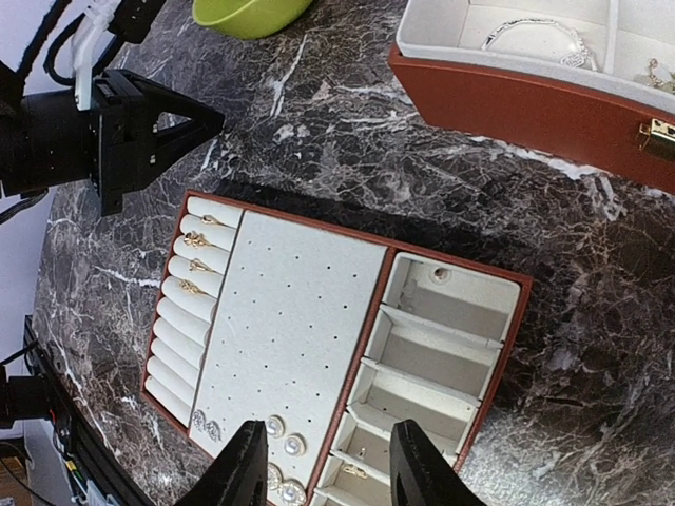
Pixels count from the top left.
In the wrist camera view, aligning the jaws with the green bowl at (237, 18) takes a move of 61 millimeters left and 142 millimeters up.
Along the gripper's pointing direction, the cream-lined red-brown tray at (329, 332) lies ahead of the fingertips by 68 millimeters.
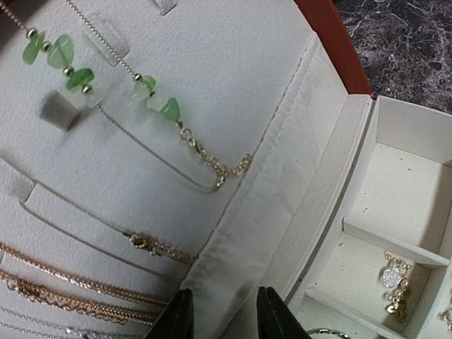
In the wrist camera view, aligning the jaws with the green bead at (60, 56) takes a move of 50 millimeters left and 95 millimeters up.
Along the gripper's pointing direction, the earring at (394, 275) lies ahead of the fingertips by 24 millimeters.
